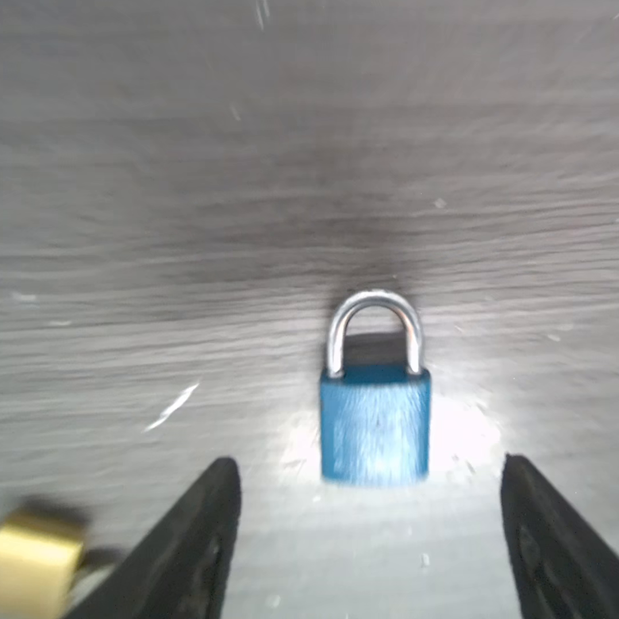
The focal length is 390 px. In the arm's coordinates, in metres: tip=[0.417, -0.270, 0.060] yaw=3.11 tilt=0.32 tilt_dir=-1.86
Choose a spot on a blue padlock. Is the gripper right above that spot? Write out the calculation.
Blue padlock: at (373, 398)
Spot straight below the gripper: (354, 413)
Error right in the picture ≈ 0.006 m
Error up in the picture ≈ 0.004 m
Picture right, in the arm's axes = (cos(yaw), sin(yaw)) = (cos(3.11), sin(3.11)) = (-1.000, 0.032)
Picture up, in the arm's axes = (-sin(yaw), cos(yaw)) = (-0.032, -1.000)
Move = error right × picture right + error up × picture up = 0.006 × (-1.000, 0.032) + 0.004 × (-0.032, -1.000) = (-0.006, -0.004) m
New position = tip + move = (0.417, -0.270) + (-0.006, -0.004) = (0.411, -0.274) m
Distance to move = √((-0.006)² + (-0.004)²) = 0.007 m
Lined up (within 0.02 m)? 0.007 < 0.02, so yes
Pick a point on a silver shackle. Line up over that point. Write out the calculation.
Silver shackle: at (373, 298)
Spot straight below the gripper: (354, 413)
Error right in the picture ≈ 0.007 m
Error up in the picture ≈ 0.033 m
Picture right, in the arm's axes = (cos(yaw), sin(yaw)) = (cos(3.11), sin(3.11)) = (-1.000, 0.032)
Picture up, in the arm's axes = (-sin(yaw), cos(yaw)) = (-0.032, -1.000)
Move = error right × picture right + error up × picture up = 0.007 × (-1.000, 0.032) + 0.033 × (-0.032, -1.000) = (-0.008, -0.033) m
New position = tip + move = (0.417, -0.270) + (-0.008, -0.033) = (0.409, -0.303) m
Distance to move = √((-0.008)² + (-0.033)²) = 0.034 m
Lined up before moving (within 0.02 m)? 0.034 ≥ 0.02, so no
